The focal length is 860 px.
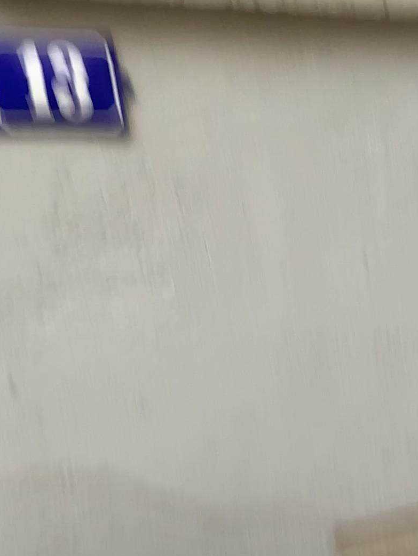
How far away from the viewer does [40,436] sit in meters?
1.15

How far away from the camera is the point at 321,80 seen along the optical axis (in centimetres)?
148

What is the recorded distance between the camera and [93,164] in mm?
1293

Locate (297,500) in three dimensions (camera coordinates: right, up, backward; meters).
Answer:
(0.13, -0.32, -1.24)

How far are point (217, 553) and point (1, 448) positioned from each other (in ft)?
1.06

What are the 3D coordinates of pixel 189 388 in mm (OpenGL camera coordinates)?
(-28, -159, -1236)

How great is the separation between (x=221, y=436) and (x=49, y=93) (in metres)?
0.57

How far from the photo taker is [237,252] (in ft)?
4.35

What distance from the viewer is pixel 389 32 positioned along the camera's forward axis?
1.56m

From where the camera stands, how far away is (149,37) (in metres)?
1.39

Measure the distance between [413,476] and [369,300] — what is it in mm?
284

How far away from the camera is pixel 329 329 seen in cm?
134

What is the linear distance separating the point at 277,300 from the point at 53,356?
35cm

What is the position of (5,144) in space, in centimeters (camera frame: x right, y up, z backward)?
(-29, 19, -125)

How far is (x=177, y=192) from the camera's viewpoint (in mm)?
1324

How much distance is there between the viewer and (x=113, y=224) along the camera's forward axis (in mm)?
1274
